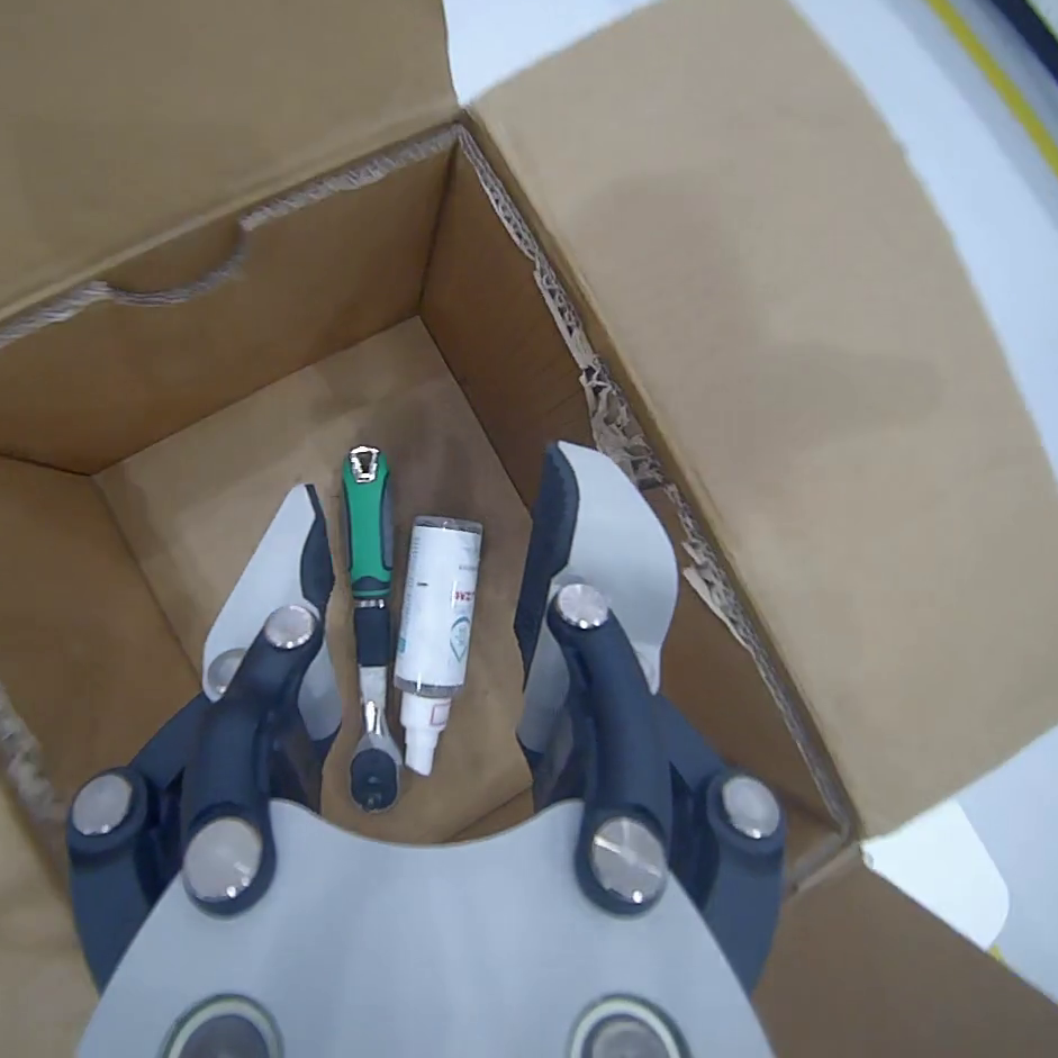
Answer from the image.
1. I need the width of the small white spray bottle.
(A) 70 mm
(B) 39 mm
B
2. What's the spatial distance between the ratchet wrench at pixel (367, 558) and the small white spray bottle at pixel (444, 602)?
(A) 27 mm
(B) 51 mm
B
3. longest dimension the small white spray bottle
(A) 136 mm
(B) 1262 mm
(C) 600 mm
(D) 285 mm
A
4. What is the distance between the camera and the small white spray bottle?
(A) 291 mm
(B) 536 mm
A
